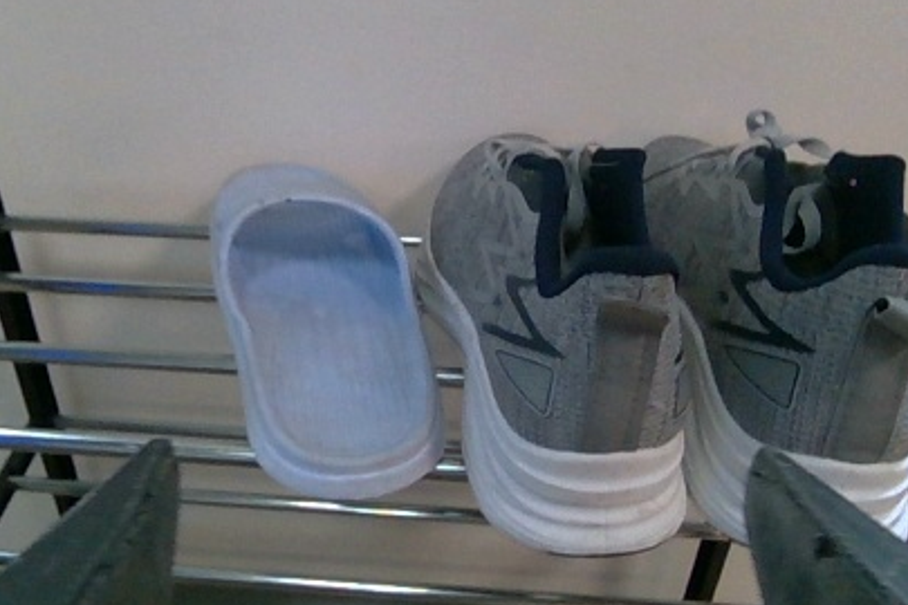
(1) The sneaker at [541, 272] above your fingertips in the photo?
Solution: Yes.
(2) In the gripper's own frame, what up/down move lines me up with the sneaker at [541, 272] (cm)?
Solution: Down 9.1cm.
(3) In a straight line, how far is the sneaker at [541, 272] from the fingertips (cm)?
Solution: Roughly 22.6cm.
